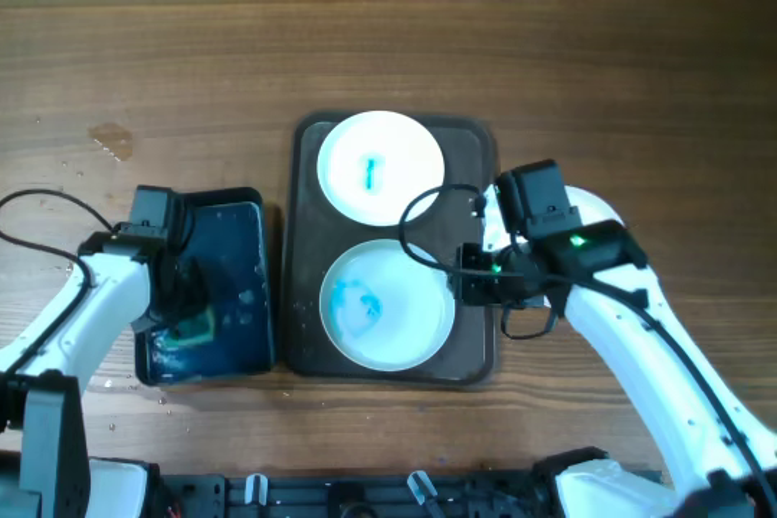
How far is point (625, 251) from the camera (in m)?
0.538
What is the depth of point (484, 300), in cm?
71.3
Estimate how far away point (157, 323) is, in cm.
79.4
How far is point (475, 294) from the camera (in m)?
0.711
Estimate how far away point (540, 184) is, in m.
0.608
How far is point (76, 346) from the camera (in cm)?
49.0
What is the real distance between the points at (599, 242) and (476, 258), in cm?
18.2
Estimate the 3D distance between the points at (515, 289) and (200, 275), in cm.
37.3
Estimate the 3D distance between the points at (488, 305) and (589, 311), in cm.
20.0
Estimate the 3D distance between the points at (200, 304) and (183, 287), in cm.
3.9
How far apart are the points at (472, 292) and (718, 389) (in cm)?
28.4
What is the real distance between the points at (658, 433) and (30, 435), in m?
0.436
